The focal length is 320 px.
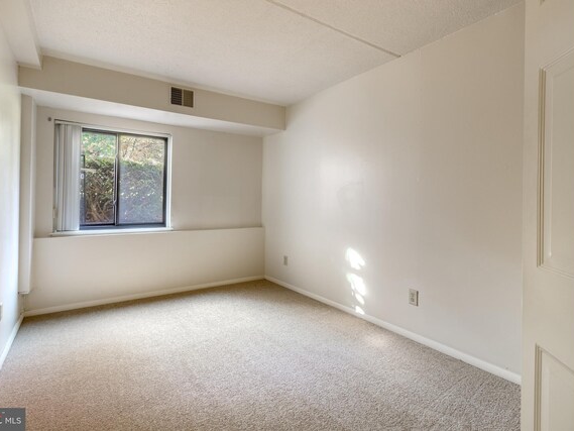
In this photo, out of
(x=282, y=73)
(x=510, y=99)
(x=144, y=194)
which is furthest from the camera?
(x=144, y=194)

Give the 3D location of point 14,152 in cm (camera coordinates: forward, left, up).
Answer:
(257, 225, 52)

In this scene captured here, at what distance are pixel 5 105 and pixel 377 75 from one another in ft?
9.98

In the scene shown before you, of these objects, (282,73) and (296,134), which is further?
(296,134)

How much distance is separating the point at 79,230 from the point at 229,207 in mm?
1863

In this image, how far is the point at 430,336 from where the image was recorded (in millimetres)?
2677

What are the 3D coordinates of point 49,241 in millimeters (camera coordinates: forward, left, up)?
(3209, 2438, -269)

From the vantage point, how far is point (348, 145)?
3379 mm

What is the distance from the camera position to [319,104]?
12.3 feet

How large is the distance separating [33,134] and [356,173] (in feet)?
10.6

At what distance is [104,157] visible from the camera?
3.72m

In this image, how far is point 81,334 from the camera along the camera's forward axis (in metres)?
2.74

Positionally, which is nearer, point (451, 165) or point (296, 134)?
point (451, 165)

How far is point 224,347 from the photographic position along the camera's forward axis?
257 cm

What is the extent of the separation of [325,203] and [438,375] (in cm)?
203

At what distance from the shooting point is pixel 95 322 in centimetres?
301

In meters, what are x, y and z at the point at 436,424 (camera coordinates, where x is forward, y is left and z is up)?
(1.72, -0.79, -1.11)

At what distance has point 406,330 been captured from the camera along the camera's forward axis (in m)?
2.85

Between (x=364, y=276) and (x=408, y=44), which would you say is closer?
(x=408, y=44)

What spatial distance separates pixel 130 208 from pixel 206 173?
1.07 meters

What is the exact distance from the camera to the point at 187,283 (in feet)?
13.6

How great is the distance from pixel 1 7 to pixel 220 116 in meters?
2.10

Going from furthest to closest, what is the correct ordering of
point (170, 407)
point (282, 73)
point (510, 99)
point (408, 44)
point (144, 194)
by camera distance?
point (144, 194) → point (282, 73) → point (408, 44) → point (510, 99) → point (170, 407)
